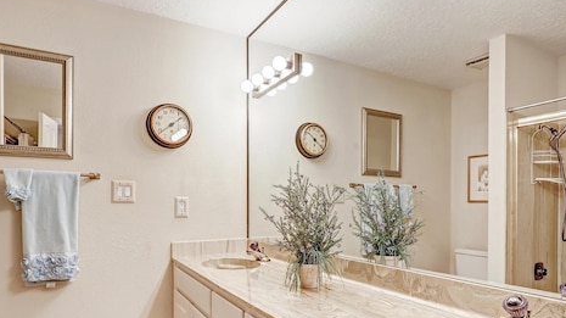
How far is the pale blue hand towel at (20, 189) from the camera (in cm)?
180.8
